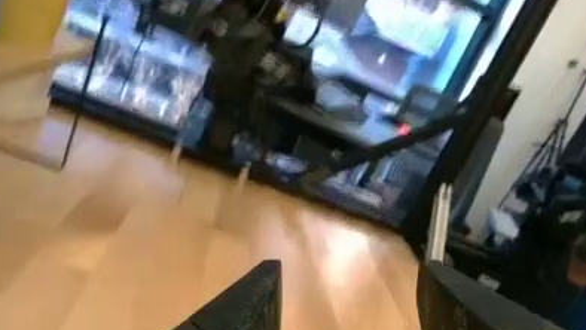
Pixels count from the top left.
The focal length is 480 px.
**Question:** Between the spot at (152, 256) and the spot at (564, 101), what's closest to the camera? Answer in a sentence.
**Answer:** The spot at (152, 256) sits closer.

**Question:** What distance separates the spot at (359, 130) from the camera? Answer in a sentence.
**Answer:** It's 1304 mm away.

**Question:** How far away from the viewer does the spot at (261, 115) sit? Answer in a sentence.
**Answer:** It's about 762 mm away.

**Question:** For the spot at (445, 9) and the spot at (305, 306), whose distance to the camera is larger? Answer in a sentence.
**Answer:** I think the spot at (445, 9).

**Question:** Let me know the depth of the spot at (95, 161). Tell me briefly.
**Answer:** 607 mm from the camera.

